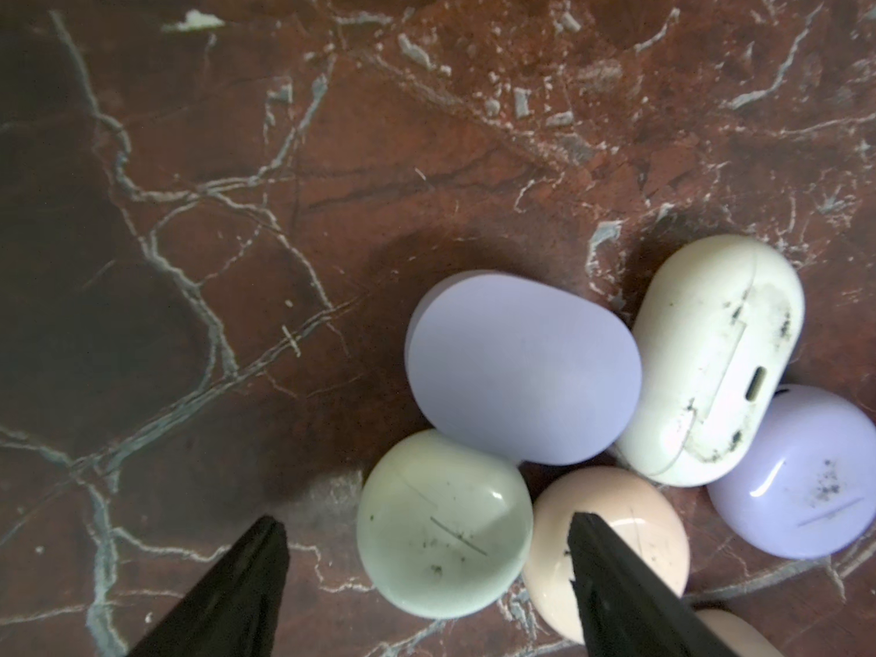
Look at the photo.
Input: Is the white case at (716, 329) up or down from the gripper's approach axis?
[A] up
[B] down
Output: A
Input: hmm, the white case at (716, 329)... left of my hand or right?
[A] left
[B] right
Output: B
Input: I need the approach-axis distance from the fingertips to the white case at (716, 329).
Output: 0.9 inches
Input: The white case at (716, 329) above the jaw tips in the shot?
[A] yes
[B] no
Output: A
